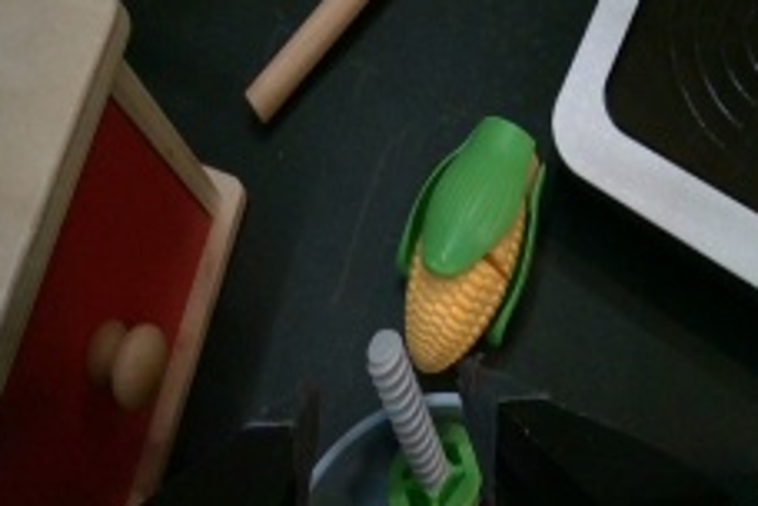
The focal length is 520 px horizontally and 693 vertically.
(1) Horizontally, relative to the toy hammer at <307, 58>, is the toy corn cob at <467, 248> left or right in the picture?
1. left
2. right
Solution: 2
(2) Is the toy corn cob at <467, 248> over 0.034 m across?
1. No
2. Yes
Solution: 2
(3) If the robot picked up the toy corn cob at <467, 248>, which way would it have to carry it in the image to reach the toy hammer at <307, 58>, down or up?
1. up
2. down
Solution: 1
